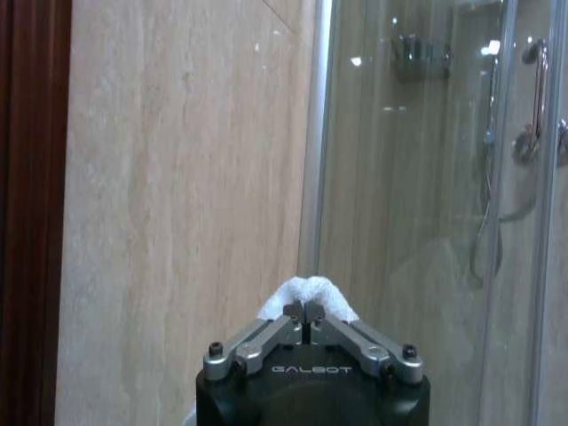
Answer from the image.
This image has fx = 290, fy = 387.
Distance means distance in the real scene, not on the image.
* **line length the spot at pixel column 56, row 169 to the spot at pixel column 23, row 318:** 11.2 centimeters
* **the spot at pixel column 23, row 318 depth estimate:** 27.9 centimeters
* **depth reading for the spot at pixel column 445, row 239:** 58.5 centimeters
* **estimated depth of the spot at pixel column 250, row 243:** 57.8 centimeters
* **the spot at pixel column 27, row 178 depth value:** 27.6 centimeters
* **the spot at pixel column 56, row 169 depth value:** 29.2 centimeters
